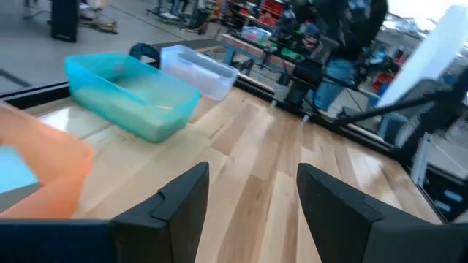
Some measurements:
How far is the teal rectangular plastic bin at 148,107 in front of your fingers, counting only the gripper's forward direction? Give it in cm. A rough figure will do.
~22 cm

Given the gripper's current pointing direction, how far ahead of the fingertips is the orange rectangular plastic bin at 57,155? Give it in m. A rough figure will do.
~0.11 m

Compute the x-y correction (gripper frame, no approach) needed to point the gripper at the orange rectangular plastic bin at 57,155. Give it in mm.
181 mm left, 41 mm down

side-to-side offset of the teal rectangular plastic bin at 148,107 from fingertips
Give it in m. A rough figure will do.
0.13 m left

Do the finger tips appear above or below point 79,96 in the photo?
below

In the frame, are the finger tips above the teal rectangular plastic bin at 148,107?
no

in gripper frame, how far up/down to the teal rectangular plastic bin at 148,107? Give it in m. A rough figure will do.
0.02 m down

